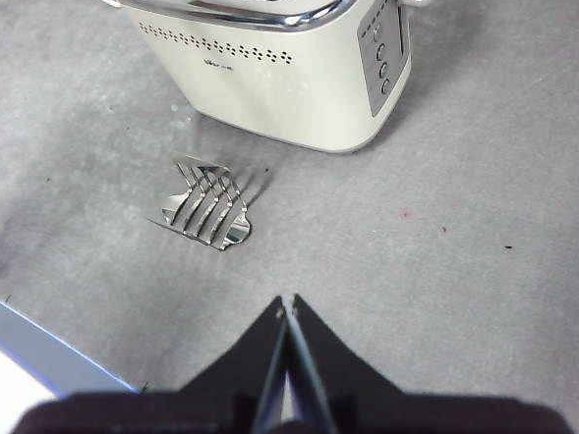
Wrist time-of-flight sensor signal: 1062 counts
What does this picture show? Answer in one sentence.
A dark gripper is above a grey surface that holds a cream toaster, a small shiny metal rack and part of a blue and white object.
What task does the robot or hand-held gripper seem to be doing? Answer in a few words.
Possibly reaching for a tabletop object
How far off is the rack near (206,206) from whoever took this picture?
49.4cm
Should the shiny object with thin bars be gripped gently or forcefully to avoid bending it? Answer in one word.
Gently
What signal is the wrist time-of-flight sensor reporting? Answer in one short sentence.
The sensor is reporting 1062 counts.
